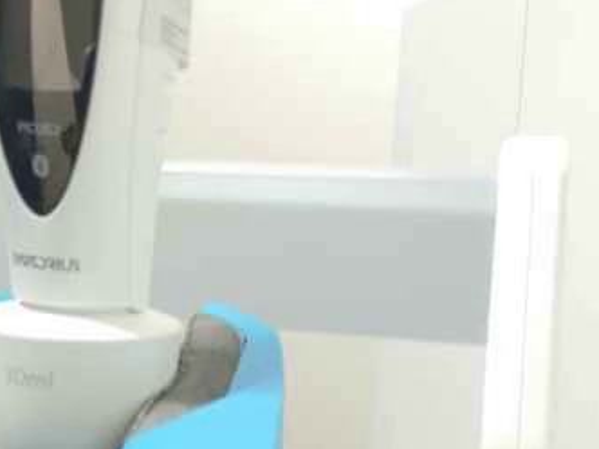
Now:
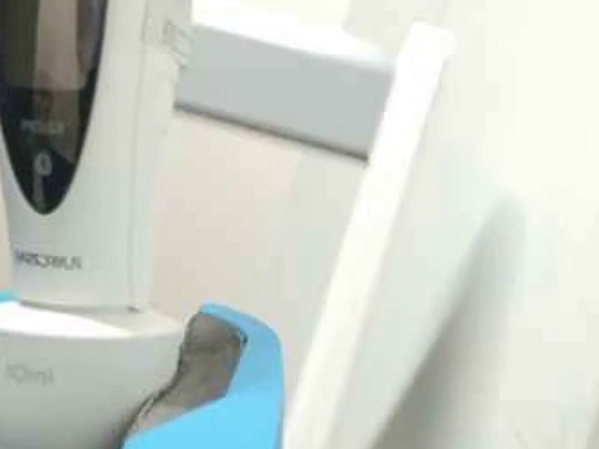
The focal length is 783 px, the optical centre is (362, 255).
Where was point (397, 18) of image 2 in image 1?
[463, 80]
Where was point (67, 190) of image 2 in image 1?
moved
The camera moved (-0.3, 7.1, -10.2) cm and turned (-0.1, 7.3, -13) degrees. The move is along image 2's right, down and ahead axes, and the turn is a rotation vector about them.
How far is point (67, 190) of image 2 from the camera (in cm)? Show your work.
Match in image 1: it moved, so can't triangulate
Estimated depth ≈ 9.9 cm
